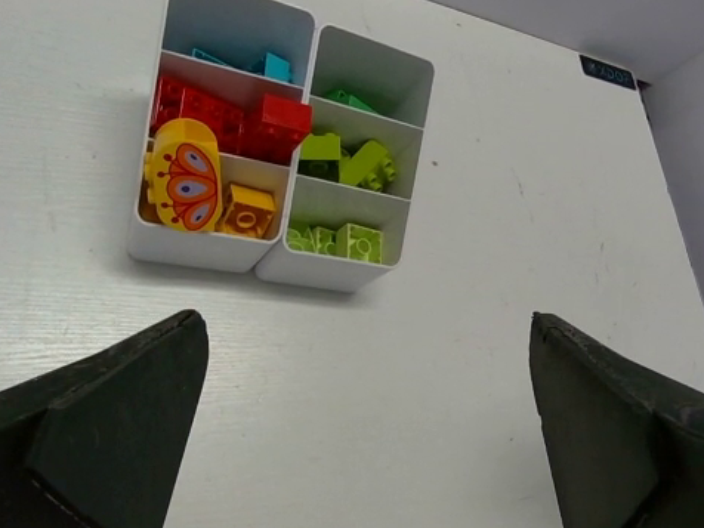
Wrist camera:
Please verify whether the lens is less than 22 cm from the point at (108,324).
No.

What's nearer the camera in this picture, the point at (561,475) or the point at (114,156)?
The point at (561,475).

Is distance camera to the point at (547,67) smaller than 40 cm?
No.

